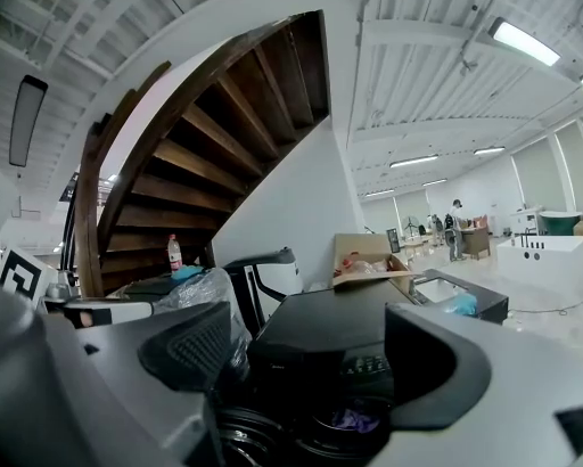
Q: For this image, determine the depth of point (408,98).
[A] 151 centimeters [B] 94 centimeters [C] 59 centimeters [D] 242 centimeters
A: [A] 151 centimeters
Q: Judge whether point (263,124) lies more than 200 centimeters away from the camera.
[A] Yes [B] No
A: [B] No
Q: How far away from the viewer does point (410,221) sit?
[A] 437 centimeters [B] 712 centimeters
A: [A] 437 centimeters
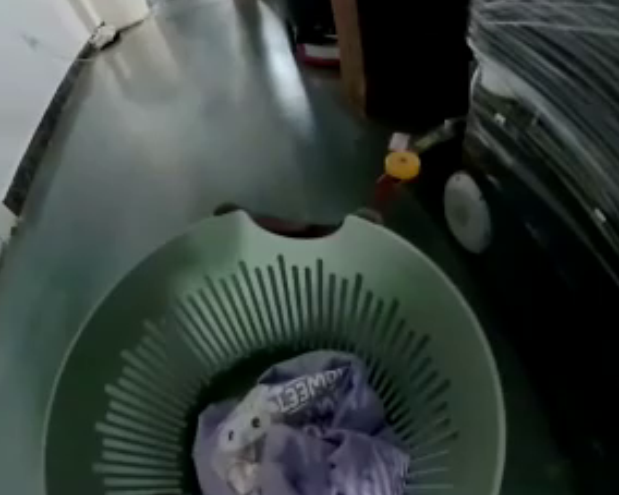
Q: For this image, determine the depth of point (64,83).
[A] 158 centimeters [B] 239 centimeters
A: [A] 158 centimeters
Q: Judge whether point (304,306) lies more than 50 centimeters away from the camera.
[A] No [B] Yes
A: [A] No
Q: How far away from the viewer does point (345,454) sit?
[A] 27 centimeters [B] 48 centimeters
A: [A] 27 centimeters
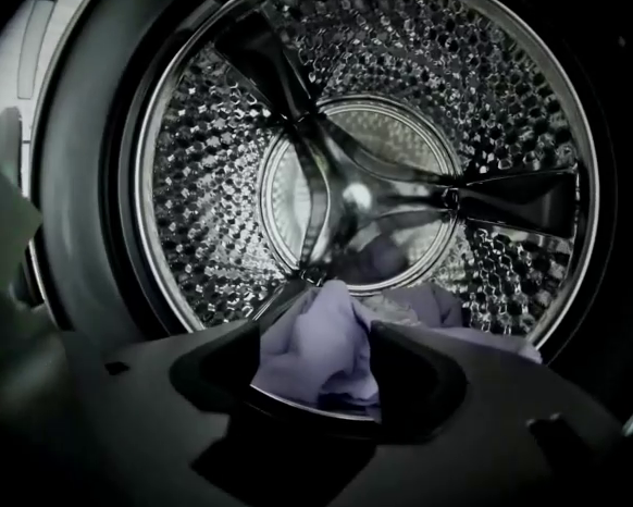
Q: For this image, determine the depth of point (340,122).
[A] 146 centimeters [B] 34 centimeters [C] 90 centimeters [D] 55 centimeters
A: [B] 34 centimeters
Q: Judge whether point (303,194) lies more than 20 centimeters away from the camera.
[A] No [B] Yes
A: [B] Yes
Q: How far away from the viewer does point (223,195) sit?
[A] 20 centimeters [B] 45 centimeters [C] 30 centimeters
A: [C] 30 centimeters
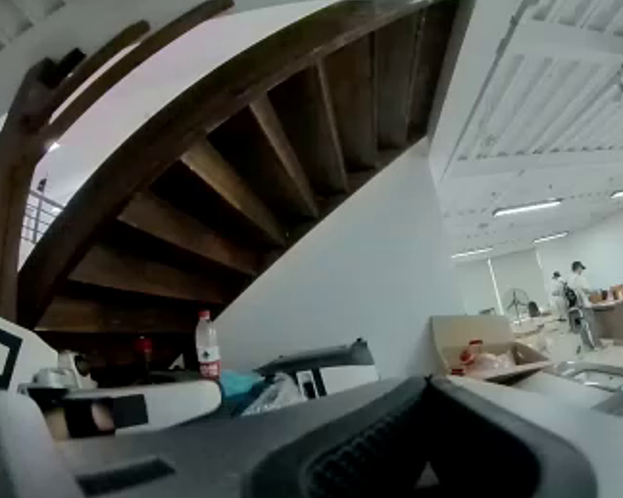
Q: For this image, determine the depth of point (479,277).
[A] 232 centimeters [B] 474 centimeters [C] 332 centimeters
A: [B] 474 centimeters
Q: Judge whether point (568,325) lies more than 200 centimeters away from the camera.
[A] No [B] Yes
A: [B] Yes
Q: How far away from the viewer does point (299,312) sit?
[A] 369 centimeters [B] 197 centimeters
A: [B] 197 centimeters
